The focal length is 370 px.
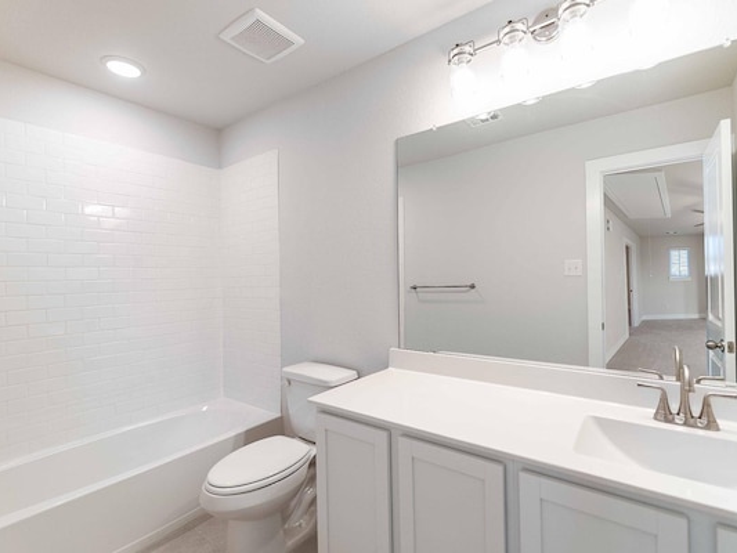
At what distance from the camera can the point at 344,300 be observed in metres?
2.09

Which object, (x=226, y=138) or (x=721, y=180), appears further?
(x=226, y=138)

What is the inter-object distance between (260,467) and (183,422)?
4.03ft

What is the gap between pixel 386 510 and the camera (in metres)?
1.17

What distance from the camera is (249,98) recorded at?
7.94 feet

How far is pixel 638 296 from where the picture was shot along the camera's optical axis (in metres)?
1.33

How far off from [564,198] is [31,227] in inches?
105

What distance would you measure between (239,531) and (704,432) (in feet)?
5.77

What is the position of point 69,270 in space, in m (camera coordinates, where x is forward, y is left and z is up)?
(2.24, 1.69, 0.04)

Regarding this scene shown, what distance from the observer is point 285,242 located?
243 centimetres

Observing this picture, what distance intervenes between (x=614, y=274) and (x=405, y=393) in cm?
93

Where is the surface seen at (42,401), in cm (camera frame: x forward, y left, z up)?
(214, 176, -68)

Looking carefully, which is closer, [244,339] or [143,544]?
[143,544]

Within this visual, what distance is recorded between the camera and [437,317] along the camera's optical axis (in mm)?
1747

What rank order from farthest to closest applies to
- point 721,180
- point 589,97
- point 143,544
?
point 143,544 > point 589,97 > point 721,180

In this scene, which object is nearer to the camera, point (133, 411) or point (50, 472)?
point (50, 472)

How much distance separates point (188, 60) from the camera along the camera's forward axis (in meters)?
1.99

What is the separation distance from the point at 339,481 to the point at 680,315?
4.38 ft

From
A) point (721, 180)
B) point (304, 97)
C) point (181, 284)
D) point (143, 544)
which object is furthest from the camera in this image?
point (181, 284)

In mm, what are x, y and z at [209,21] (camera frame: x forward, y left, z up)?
(1686, 694, 1129)

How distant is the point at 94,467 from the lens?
2.21 metres

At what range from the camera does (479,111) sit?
5.17ft

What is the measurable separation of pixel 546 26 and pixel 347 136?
1.08 m
